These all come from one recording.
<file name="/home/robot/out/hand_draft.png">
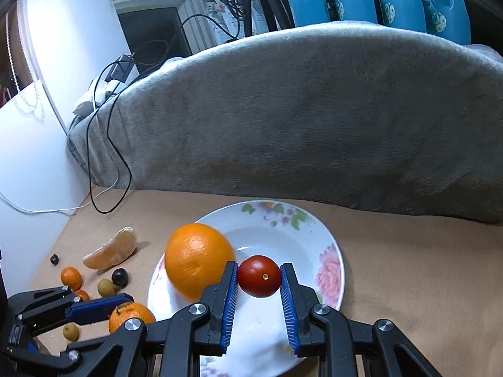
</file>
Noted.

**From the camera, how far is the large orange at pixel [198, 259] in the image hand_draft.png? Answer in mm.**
roughly 156mm

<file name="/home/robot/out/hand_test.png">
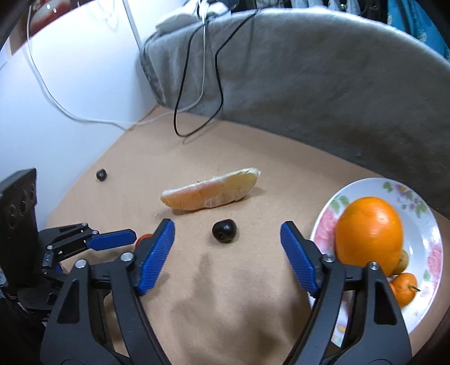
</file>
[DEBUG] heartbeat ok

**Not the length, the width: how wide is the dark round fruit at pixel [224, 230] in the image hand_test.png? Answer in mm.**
roughly 24mm

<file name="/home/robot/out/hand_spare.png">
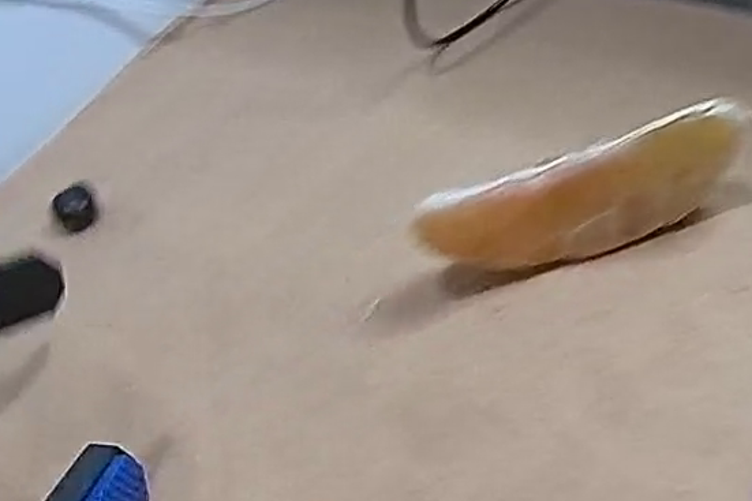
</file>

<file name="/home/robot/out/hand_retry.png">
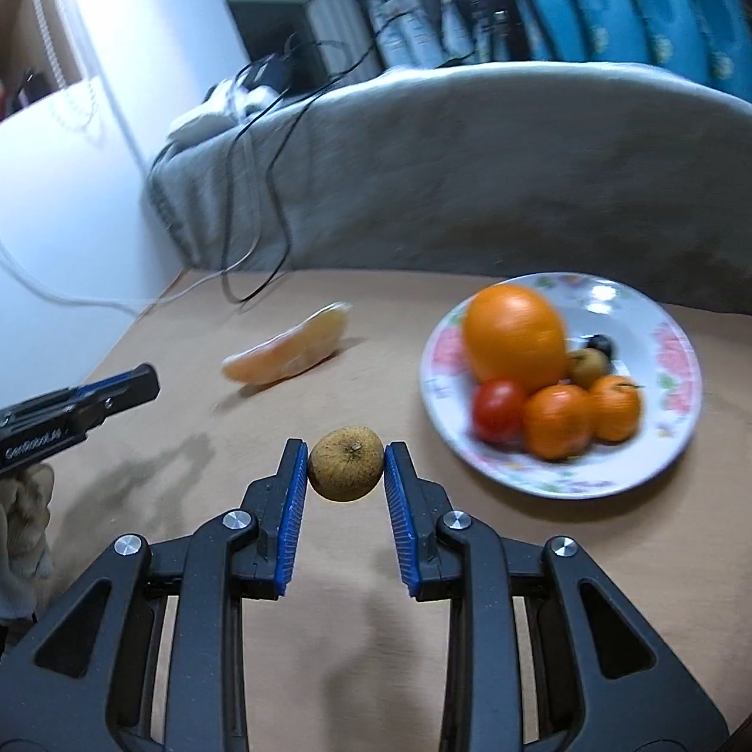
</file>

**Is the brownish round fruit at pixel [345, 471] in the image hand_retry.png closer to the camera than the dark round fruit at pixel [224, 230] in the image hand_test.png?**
yes

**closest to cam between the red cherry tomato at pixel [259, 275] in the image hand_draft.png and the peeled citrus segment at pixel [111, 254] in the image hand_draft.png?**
the red cherry tomato

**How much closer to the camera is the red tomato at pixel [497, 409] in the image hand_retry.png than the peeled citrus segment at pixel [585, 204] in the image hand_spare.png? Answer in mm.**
103mm

